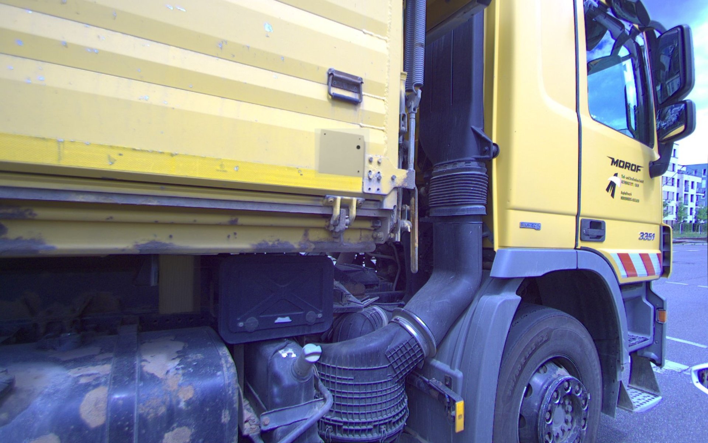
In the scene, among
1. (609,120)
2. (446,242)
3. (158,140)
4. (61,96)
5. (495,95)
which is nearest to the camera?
(61,96)

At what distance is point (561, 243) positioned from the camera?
1800mm

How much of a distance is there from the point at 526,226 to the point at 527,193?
140 mm

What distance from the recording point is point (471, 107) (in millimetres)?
1711

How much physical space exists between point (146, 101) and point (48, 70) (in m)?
0.25

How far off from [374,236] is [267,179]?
149 centimetres

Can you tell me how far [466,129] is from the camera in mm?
1696

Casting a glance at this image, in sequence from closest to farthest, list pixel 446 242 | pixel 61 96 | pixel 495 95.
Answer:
pixel 61 96 < pixel 495 95 < pixel 446 242

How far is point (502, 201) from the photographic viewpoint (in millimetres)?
1731

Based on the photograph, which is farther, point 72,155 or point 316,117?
point 316,117

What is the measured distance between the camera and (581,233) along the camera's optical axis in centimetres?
197

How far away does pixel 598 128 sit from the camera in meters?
2.06

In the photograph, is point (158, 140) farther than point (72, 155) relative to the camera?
Yes

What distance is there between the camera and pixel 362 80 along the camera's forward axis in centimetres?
122

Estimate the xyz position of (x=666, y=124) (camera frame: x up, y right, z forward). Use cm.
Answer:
(58, 189, 221)

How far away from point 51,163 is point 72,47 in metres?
0.34

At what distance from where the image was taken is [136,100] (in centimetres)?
117

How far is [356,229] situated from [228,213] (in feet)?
5.44

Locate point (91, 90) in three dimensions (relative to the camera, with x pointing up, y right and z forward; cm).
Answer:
(39, -80, 109)

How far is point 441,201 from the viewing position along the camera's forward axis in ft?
5.91

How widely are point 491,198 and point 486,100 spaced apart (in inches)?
16.6

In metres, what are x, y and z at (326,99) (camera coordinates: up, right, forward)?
(0.40, -0.10, 1.20)

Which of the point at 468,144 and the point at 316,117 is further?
the point at 468,144
